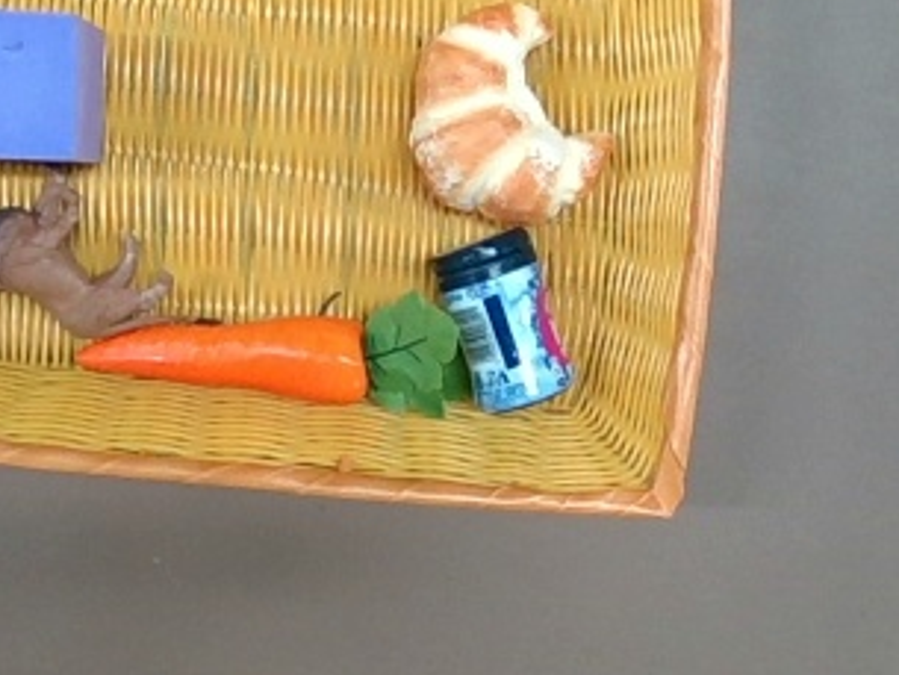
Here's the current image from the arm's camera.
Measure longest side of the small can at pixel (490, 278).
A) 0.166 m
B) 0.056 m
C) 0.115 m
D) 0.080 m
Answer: D
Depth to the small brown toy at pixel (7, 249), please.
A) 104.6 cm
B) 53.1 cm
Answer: B
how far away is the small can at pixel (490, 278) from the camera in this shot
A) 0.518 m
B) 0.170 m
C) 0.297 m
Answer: A
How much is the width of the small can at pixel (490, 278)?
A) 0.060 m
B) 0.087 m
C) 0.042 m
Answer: C
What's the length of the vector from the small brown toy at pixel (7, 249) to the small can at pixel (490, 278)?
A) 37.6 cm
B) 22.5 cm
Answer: B
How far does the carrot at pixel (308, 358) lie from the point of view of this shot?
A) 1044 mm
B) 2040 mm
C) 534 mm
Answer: C
